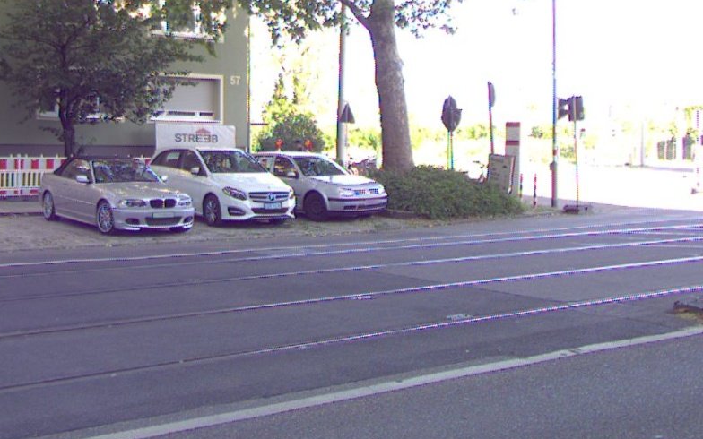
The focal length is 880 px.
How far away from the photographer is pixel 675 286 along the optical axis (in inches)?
384

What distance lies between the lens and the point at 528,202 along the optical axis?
23.5 m

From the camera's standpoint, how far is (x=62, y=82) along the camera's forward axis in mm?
24169

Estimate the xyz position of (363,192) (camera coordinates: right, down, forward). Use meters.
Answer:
(0.22, -0.57, 19.38)

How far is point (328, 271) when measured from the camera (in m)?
10.0

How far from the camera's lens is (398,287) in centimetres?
913

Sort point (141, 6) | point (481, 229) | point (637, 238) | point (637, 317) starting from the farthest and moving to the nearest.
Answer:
point (141, 6) → point (481, 229) → point (637, 238) → point (637, 317)

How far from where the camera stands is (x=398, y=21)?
27026 millimetres

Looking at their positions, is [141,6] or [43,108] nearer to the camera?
[43,108]

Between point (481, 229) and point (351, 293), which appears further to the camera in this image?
point (481, 229)

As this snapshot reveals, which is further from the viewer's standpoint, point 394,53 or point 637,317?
point 394,53

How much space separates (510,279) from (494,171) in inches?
513

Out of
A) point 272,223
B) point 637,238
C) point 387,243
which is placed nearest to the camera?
point 387,243

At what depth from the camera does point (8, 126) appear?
86.9 ft

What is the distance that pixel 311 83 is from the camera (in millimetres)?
66650

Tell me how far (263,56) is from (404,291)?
57.1 meters

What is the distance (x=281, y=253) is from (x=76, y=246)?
3.08 m

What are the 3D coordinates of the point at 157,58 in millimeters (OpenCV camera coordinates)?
(-5710, -4532, 25263)

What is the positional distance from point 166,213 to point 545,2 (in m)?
13.9

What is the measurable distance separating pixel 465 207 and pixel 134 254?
37.7ft

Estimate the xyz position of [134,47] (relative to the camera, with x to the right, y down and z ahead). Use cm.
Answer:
(-666, -510, 2633)

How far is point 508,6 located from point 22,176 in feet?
49.8

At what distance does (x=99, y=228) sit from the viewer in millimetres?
15446
